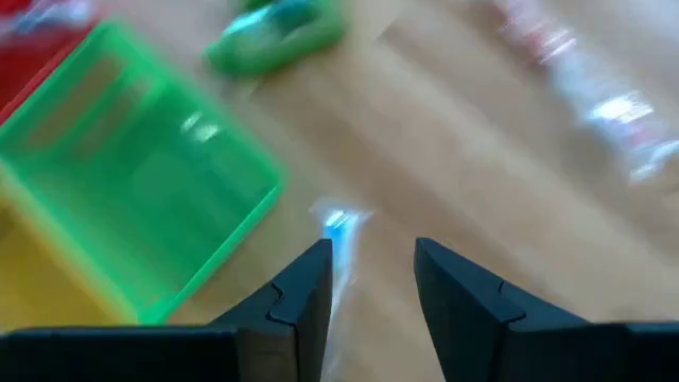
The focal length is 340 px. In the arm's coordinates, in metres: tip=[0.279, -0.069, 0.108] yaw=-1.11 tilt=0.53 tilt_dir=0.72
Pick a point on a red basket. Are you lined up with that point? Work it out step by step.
Red basket: pixel (32, 56)
Where the gripper would land: (390, 247)
Error right in the picture: about -0.213 m
Error up in the picture: about 0.113 m
Picture right, in the arm's axes = (cos(yaw), sin(yaw)) = (cos(-1.11), sin(-1.11)) = (0.445, -0.896)
Picture up, in the arm's axes = (-sin(yaw), cos(yaw)) = (0.896, 0.445)
Move = error right * picture right + error up * picture up = -0.213 * (0.445, -0.896) + 0.113 * (0.896, 0.445) = (0.006, 0.241) m
New position = tip + move = (0.279, -0.069) + (0.006, 0.241) = (0.285, 0.172) m
Distance to move = sqrt(0.006^2 + 0.241^2) = 0.241 m
Lined up (within 0.02 m)? 0.241 >= 0.02, so no
